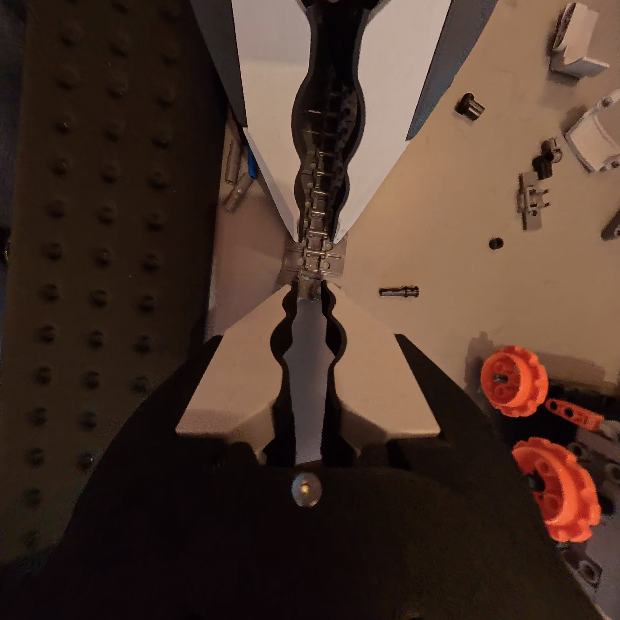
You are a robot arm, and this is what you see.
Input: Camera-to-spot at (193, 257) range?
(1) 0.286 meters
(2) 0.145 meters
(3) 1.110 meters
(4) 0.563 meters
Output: (2) 0.145 meters
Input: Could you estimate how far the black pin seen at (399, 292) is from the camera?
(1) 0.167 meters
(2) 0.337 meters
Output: (1) 0.167 meters
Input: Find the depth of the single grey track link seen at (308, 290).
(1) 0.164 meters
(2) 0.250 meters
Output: (1) 0.164 meters
